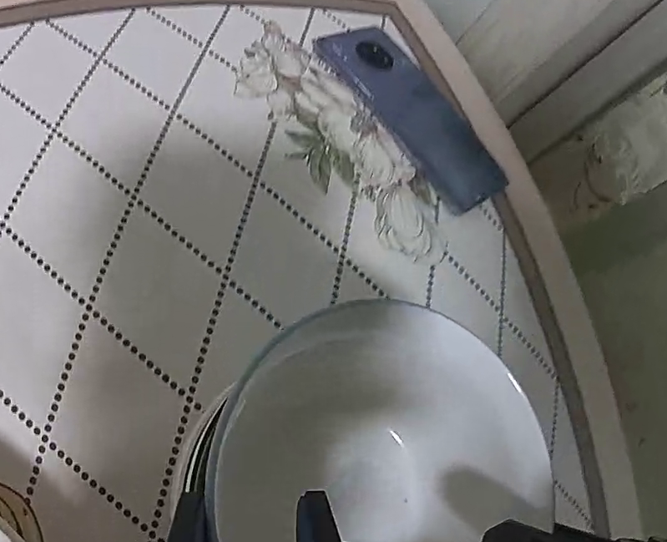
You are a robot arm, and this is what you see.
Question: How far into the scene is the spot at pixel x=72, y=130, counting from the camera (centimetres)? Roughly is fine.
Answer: 25

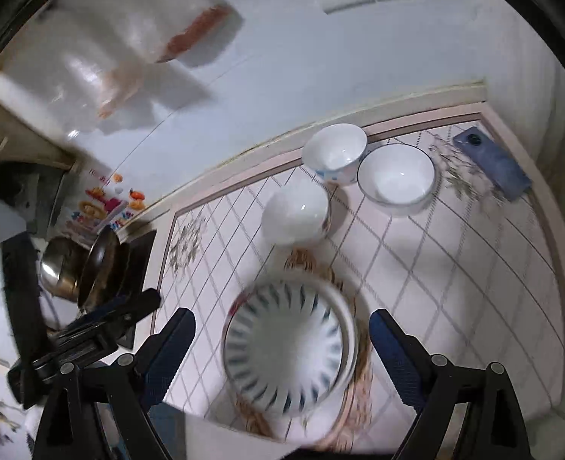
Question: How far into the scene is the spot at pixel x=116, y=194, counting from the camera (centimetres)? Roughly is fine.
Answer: 66

